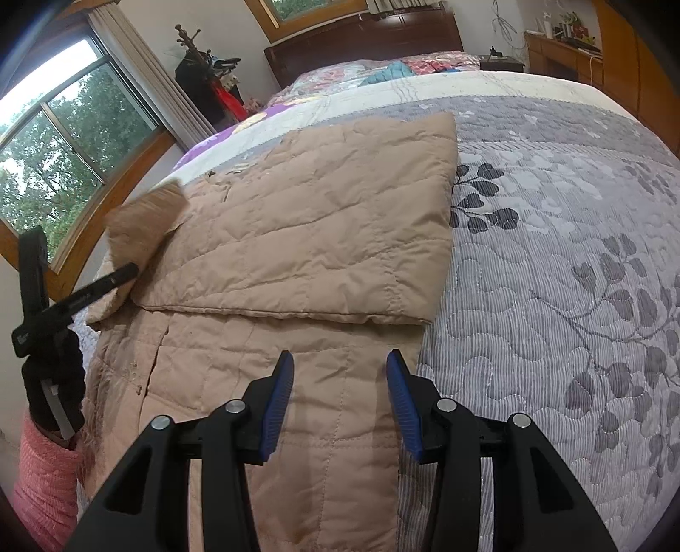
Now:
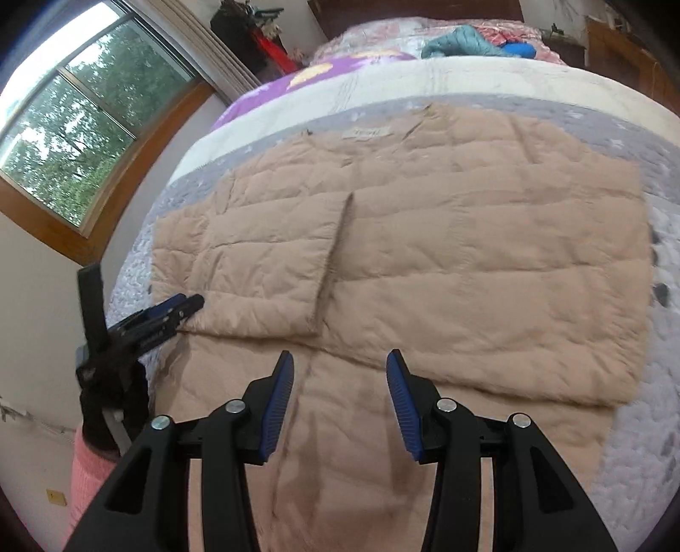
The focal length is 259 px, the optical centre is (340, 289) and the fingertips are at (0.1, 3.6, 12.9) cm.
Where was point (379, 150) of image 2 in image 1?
[245, 176]
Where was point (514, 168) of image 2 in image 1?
[317, 160]
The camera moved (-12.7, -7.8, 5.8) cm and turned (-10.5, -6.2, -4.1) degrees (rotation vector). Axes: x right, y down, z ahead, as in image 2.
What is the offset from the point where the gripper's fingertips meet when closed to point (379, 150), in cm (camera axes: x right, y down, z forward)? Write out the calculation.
Same point in image 1: (245, 176)
Lens distortion: too large to triangulate
Estimated depth: about 24.0 cm
Right of the camera: about 4.1 cm
Down from the camera: about -14.5 cm
Offset = (right, down, depth) - fingertips = (4.1, -14.5, 24.0) - (0.1, 3.6, 12.9) = (4.0, -18.1, 11.1) cm
Between the fingers? no
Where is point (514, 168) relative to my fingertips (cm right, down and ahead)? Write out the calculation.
Same point in image 1: (317, 160)
Lens distortion: too large to triangulate
Estimated depth: about 15.8 cm
Right of the camera: about 14.1 cm
Down from the camera: about -9.8 cm
Offset = (right, down, depth) - fingertips = (14.1, -9.8, 15.8) - (0.1, 3.6, 12.9) = (14.0, -13.4, 2.9) cm
Between the fingers? no
